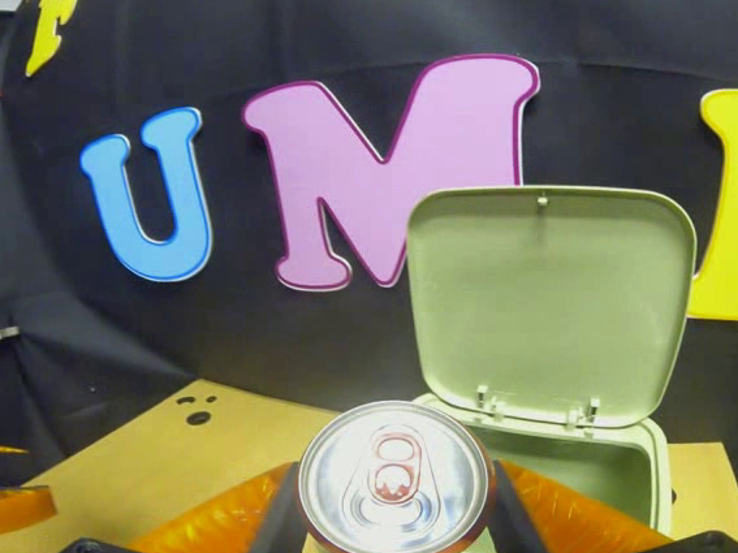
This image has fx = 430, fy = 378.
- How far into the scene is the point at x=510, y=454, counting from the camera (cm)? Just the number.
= 30.2
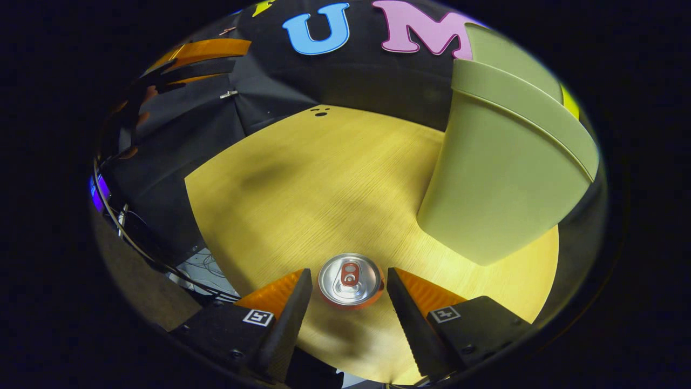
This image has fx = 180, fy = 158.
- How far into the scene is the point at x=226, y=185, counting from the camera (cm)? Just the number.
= 37.1
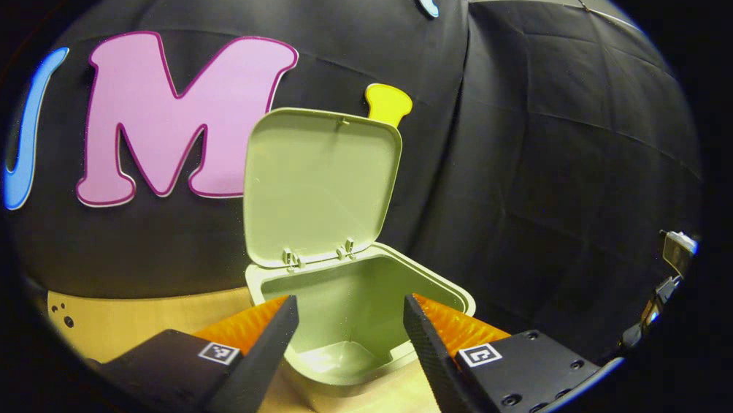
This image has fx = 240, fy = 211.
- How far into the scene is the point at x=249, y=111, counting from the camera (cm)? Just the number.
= 30.1
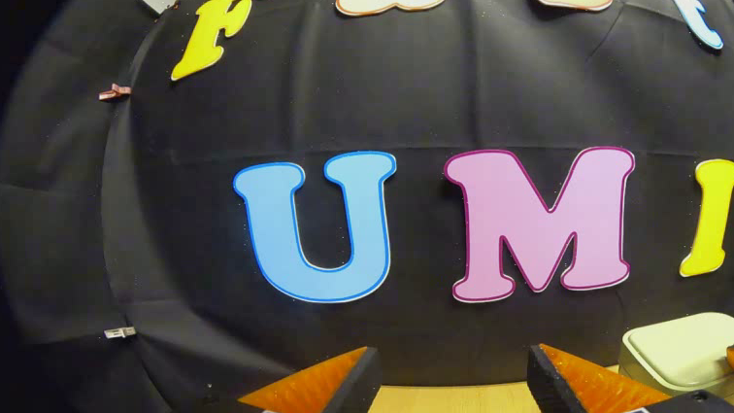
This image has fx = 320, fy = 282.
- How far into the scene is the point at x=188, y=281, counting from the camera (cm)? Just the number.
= 64.3
